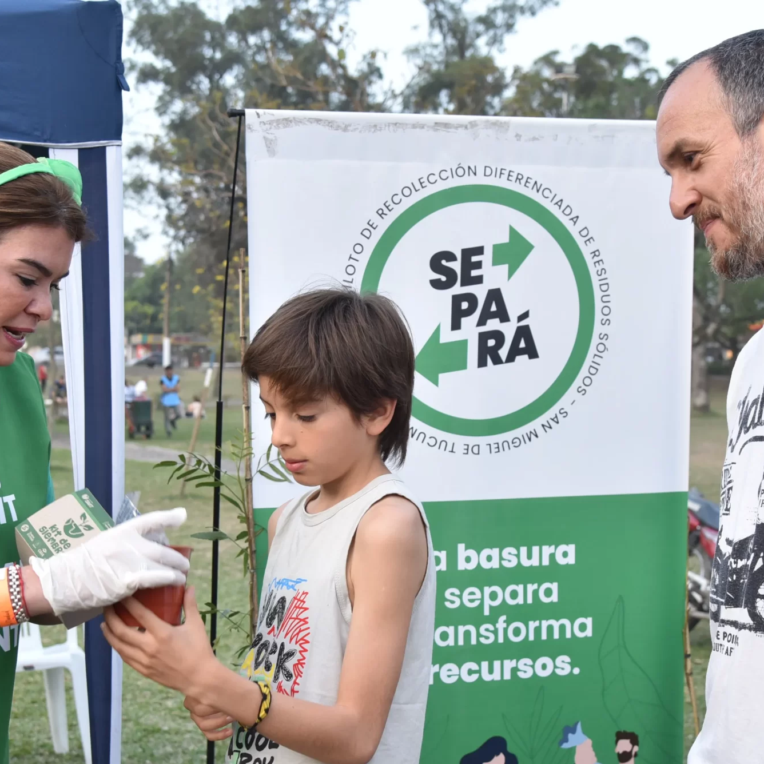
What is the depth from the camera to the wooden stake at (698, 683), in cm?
252.5
